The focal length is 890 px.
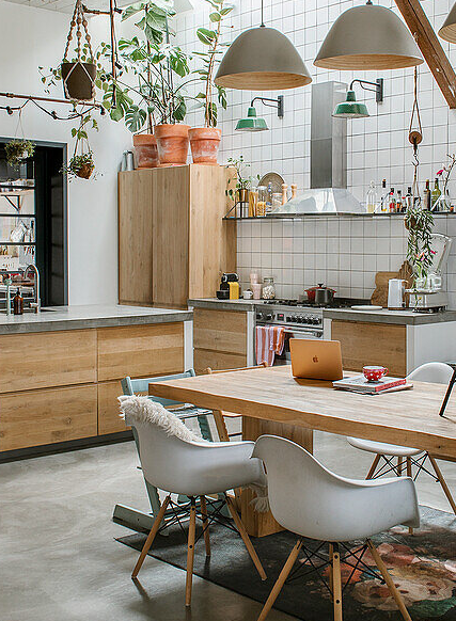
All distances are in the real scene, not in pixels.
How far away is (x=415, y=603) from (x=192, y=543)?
0.88 m

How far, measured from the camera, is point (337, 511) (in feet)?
9.35

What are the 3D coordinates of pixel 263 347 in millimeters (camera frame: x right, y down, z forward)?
(281, 291, 6997)

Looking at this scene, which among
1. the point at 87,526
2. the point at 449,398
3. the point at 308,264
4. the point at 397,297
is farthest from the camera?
the point at 308,264

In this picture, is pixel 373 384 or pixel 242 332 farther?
pixel 242 332

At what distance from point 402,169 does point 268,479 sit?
411 centimetres

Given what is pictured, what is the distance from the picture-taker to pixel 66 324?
5.77 m

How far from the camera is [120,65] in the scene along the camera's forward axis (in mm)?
7789

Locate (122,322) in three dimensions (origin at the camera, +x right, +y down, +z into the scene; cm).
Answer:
(-71, 8, 608)

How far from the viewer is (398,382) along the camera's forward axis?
155 inches

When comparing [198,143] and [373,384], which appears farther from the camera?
[198,143]

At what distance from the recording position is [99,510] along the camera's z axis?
4.63m

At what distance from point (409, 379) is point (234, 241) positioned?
385cm

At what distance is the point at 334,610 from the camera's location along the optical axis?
2.83 meters

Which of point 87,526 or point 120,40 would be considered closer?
point 87,526

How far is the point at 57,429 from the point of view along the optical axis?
19.0 feet

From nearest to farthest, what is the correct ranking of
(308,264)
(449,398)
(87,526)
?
(449,398) → (87,526) → (308,264)

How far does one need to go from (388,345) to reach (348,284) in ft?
3.92

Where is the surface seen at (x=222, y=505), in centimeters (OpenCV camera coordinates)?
(-2, 97, 441)

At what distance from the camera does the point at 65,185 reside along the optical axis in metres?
7.90

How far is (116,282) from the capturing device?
27.6 feet

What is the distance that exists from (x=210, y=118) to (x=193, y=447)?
4861 mm

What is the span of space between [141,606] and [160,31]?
5.67m
